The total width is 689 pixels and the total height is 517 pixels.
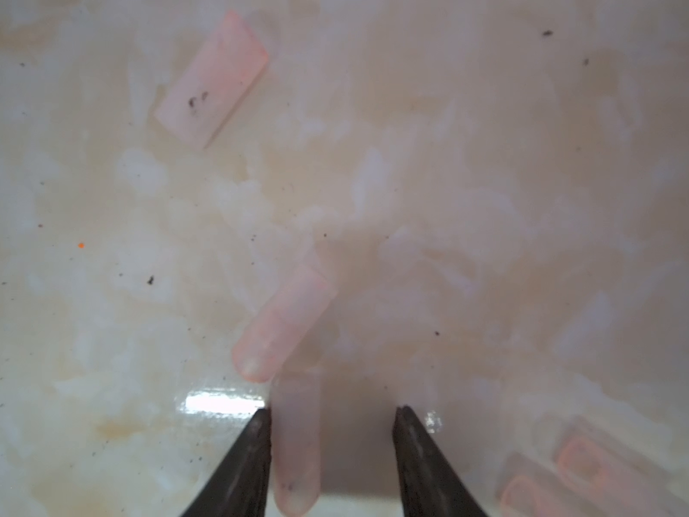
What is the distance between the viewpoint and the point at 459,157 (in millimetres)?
95

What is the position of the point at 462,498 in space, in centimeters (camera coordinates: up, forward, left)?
(-4.6, 6.1, -2.4)

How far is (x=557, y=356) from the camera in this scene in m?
0.10

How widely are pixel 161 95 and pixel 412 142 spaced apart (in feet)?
0.28

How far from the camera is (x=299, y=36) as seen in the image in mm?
92

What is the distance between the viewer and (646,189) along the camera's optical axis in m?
0.10

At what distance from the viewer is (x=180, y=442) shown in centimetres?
9.9

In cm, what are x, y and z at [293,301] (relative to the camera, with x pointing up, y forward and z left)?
(-1.4, 9.7, 1.7)

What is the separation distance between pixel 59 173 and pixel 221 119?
59mm

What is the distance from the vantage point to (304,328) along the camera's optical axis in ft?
0.32

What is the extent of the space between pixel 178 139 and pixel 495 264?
0.11m

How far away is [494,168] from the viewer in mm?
95

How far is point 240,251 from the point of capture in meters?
0.10

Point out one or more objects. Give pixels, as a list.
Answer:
- small clear pinkish plastic cap (296, 443)

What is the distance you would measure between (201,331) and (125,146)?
0.209 feet
